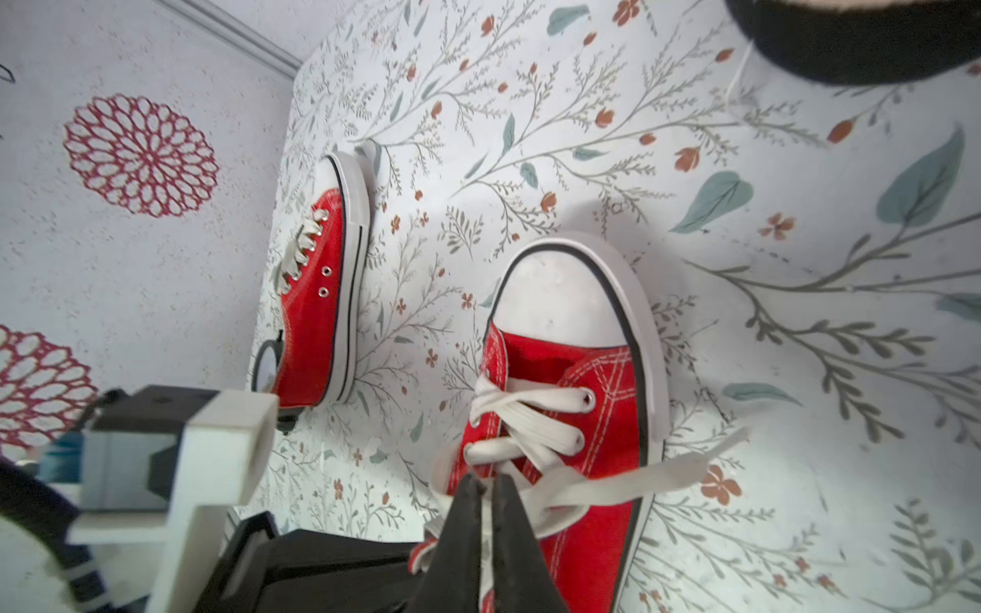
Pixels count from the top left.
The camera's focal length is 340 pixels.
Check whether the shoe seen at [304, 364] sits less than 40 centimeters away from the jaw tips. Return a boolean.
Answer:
True
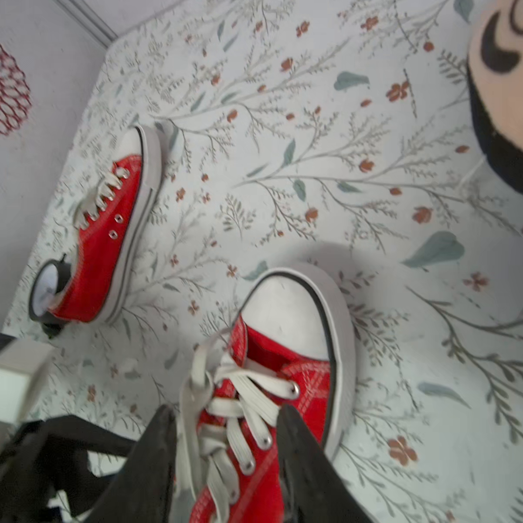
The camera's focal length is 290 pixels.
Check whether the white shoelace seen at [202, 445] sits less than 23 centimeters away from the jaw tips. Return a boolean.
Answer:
True
